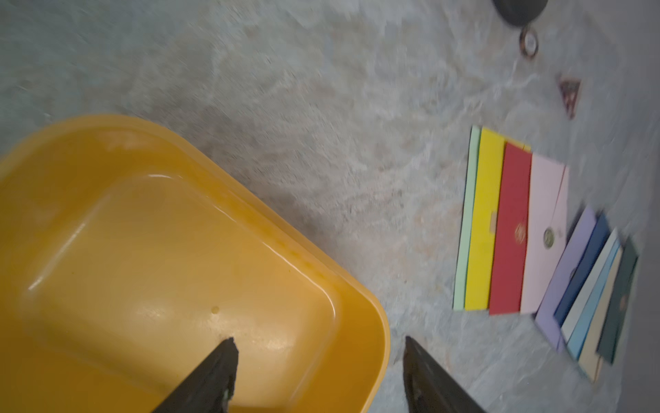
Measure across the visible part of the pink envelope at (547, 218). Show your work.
Actual size ~ 20.5 cm
Edges: (541, 300), (552, 160)
Apparent size = sqrt((552 - 541)**2 + (300 - 160)**2) = 140 px
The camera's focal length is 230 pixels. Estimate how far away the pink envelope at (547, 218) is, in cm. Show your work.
Distance = focal length * actual size / apparent size = 230 * 20.5 / 140 = 33.7 cm
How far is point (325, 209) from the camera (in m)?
0.22
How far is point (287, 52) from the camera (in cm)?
20.6
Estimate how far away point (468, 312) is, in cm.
30.0
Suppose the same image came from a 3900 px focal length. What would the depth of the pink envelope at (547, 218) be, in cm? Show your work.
Distance = focal length * actual size / apparent size = 3900 * 20.5 / 140 = 571.1 cm
